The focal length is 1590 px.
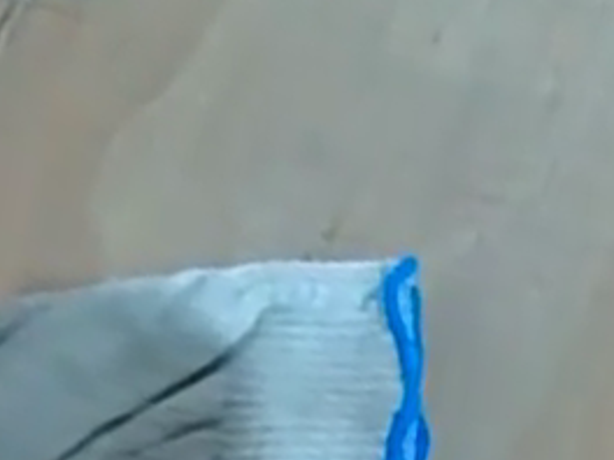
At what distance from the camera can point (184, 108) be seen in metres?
0.488

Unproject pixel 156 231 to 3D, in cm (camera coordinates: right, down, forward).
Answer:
(-4.2, 0.0, 46.1)

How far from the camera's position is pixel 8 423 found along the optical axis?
42.1 cm

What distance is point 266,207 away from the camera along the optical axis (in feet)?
1.508

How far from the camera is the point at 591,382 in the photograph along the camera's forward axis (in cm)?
41.0

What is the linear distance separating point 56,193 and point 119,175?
19 millimetres

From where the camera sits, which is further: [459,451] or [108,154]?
[108,154]

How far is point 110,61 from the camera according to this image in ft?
1.637

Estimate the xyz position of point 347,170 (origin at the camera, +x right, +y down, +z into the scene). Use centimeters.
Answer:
(1.2, -1.7, 46.8)

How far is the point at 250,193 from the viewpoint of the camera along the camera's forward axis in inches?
18.23

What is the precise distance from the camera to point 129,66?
498mm

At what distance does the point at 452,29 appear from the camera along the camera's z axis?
496 mm

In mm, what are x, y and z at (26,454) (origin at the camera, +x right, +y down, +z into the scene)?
(-71, 58, 415)

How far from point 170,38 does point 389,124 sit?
77mm

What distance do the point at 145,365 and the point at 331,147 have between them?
92mm

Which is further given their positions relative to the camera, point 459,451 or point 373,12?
point 373,12

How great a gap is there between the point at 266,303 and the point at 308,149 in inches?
2.66

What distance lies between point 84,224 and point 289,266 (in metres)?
0.073

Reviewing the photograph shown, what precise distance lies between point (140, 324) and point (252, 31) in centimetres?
11.5

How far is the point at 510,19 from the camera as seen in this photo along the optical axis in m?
0.495
